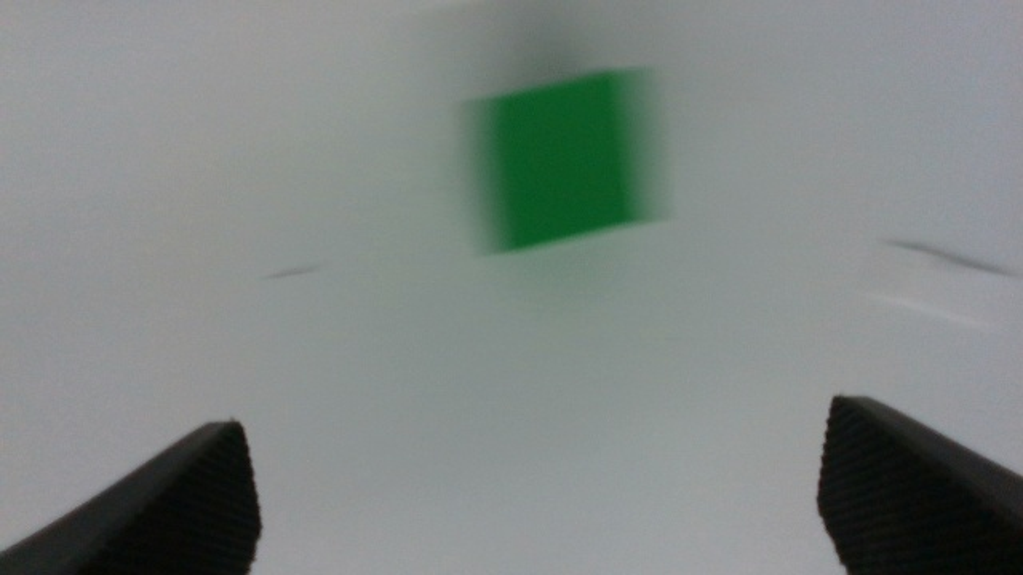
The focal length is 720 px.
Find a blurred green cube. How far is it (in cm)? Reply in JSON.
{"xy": [561, 157], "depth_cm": 22.5}
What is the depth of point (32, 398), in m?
0.27
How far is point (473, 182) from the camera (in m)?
0.28
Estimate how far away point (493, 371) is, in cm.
28.5
